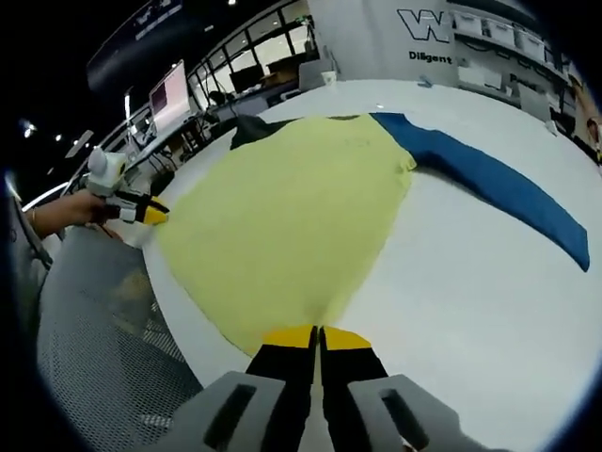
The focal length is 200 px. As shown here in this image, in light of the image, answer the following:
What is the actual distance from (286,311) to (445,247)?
138 mm

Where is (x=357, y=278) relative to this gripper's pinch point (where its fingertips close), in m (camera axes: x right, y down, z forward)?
(0.024, -0.024, 0.014)

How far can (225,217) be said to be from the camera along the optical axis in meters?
0.24

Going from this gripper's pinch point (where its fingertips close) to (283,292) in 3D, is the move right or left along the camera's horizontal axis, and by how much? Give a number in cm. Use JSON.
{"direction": "left", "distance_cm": 3.3}

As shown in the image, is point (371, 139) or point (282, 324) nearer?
point (282, 324)

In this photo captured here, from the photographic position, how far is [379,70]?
5.520 ft

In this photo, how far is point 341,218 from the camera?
18.4cm

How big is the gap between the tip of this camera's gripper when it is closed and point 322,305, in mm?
10

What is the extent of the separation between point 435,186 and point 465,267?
0.337ft

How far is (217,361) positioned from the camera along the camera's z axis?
125 mm

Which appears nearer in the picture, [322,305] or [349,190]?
[322,305]

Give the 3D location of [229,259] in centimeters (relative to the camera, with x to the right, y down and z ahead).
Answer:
(-8.3, 2.5, 19.0)

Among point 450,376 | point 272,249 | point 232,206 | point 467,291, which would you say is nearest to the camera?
point 450,376

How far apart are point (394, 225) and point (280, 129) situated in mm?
345

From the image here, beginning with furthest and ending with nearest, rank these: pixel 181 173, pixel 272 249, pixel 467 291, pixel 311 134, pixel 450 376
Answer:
pixel 181 173, pixel 311 134, pixel 272 249, pixel 467 291, pixel 450 376

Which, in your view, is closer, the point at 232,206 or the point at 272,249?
the point at 272,249

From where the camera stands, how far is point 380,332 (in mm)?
114

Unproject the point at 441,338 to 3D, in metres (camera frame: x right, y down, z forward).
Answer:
(0.086, 0.068, 0.097)

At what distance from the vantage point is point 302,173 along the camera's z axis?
254 millimetres

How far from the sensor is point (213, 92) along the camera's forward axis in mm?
2622

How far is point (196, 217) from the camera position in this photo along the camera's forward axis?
0.27 m

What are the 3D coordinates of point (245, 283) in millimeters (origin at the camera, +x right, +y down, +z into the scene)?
(-57, 43, 166)

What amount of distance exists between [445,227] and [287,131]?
34.6cm

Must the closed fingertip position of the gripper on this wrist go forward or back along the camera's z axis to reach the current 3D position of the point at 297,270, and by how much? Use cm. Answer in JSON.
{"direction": "forward", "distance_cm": 3.3}

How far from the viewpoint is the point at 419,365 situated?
0.09m

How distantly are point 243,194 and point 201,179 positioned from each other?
0.18 meters

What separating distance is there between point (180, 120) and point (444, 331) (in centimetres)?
85.1
